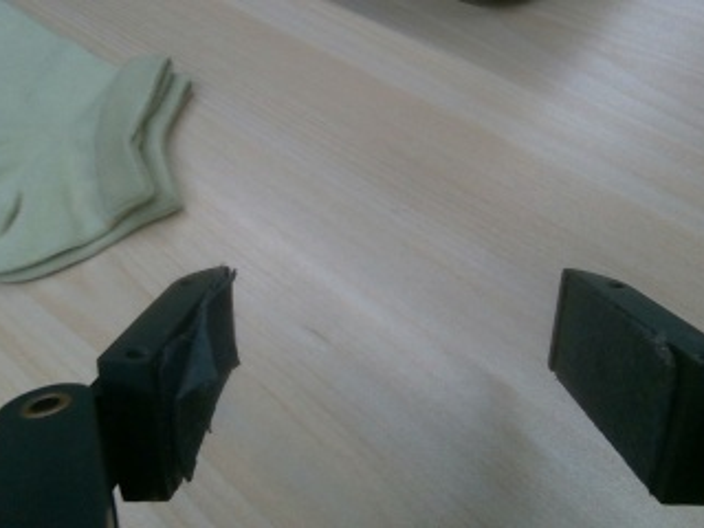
The camera is separated from pixel (328,357) by 133 millimeters.
The camera is separated from pixel (485,304) by 137 millimeters.
The camera is separated from pixel (676,148) by 159 millimeters.
The camera is separated from pixel (689,177) by 154 millimeters.
The camera is separated from pixel (667,460) by 67 millimeters.
The camera is separated from pixel (276,364) by 133 millimeters.
